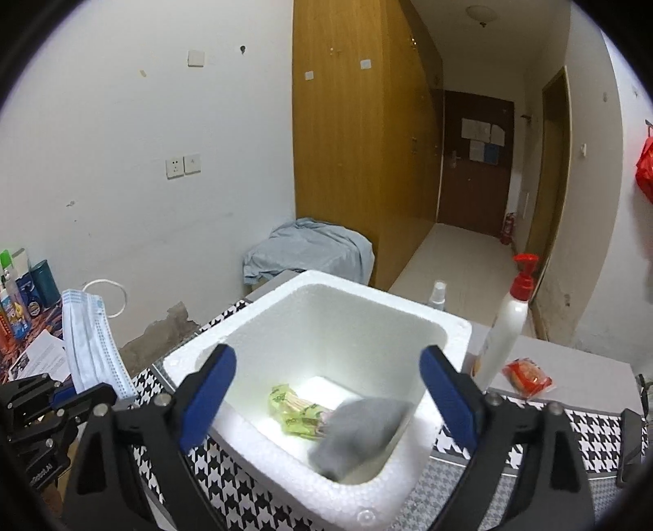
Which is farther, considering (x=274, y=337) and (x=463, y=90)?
(x=463, y=90)

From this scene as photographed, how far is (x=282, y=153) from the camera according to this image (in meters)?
1.351

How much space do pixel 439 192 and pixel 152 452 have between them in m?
3.878

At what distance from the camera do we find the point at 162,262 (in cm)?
91.6

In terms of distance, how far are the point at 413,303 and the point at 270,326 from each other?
126mm

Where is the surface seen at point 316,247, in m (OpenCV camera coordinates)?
(-0.053, -0.159, 1.311)

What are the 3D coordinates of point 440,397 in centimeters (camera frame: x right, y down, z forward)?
(4.5, 4.7, 8.4)

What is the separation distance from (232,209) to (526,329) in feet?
6.852

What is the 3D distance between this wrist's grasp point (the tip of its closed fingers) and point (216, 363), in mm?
60

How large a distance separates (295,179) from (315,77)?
681mm

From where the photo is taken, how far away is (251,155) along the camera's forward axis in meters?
1.165

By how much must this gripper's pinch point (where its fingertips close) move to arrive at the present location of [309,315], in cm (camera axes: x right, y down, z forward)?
(-1.8, 0.2, 12.3)

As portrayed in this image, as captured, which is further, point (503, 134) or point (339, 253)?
point (503, 134)

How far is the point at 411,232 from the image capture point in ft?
7.026

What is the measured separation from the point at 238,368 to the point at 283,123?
1.482 metres

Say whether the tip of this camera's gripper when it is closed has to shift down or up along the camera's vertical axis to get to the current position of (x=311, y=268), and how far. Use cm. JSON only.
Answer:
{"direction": "up", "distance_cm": 7.7}

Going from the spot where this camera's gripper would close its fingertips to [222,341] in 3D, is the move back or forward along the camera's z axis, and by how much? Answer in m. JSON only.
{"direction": "forward", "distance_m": 0.044}

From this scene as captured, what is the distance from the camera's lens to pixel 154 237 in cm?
85.5

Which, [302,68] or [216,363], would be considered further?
[302,68]

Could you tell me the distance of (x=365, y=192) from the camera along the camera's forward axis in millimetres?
1313

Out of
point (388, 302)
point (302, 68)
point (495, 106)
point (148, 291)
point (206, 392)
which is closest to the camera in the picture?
point (206, 392)

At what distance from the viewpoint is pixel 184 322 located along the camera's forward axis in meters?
1.087

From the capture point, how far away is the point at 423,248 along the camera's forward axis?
8.613ft

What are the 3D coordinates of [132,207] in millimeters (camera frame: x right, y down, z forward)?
(-760, -276, 729)

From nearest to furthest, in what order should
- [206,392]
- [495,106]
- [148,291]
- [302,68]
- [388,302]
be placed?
1. [206,392]
2. [388,302]
3. [148,291]
4. [302,68]
5. [495,106]

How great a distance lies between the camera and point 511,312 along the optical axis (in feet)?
0.752

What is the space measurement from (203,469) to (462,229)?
3.851 meters
